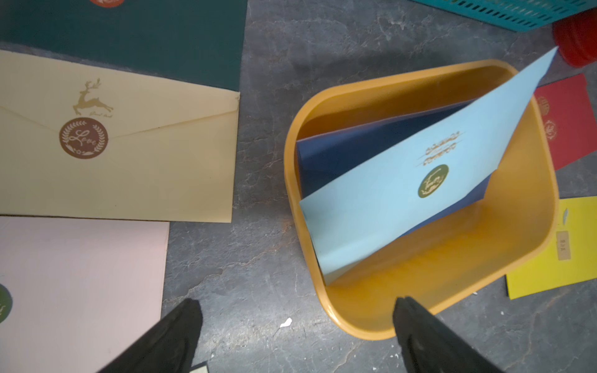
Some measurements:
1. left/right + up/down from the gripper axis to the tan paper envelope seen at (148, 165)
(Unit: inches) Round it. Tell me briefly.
Go 5 inches left and 1 inch up.
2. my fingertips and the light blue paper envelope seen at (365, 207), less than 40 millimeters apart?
no
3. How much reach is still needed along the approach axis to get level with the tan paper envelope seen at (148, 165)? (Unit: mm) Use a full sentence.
Measured along the approach axis, the fingertips are short of the tan paper envelope seen at (148, 165) by 93 millimeters.
